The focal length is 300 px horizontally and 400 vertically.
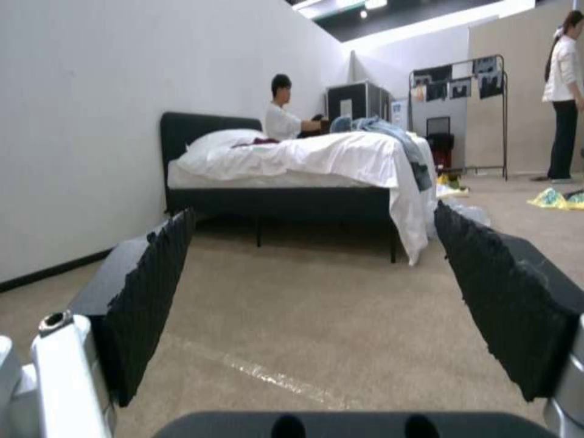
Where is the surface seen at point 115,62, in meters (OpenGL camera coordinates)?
(-1.377, 0.890, -2.278)

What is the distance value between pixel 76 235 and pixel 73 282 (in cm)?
35.3

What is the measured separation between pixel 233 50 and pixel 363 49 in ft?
13.927

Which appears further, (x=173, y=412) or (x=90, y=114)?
(x=90, y=114)

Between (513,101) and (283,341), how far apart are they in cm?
524.4

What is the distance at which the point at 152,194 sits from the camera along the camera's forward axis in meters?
2.565

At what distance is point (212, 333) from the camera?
117.6 cm

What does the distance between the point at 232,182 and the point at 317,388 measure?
5.195 feet

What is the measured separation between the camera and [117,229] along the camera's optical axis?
2.289 meters

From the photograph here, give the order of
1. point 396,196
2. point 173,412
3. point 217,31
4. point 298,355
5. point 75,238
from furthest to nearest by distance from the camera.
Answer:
point 217,31, point 75,238, point 396,196, point 298,355, point 173,412

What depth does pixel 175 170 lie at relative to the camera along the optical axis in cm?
259.1

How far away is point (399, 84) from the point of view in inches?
247.48

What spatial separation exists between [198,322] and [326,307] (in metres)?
0.554

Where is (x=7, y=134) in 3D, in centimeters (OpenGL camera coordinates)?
(-169.6, 36.2, -175.2)

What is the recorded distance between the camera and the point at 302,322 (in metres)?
1.194

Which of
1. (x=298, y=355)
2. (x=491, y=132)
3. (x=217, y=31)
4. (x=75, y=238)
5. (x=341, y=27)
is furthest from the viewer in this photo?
(x=341, y=27)

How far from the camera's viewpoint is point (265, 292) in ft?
4.828

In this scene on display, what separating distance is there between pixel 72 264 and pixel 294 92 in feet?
11.570

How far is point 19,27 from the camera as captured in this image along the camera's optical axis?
1.794m

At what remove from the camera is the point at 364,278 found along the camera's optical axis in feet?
4.989

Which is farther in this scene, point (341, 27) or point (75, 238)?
point (341, 27)

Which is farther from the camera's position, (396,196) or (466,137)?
(466,137)

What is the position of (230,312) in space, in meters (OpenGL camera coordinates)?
(-0.282, -0.319, -1.320)
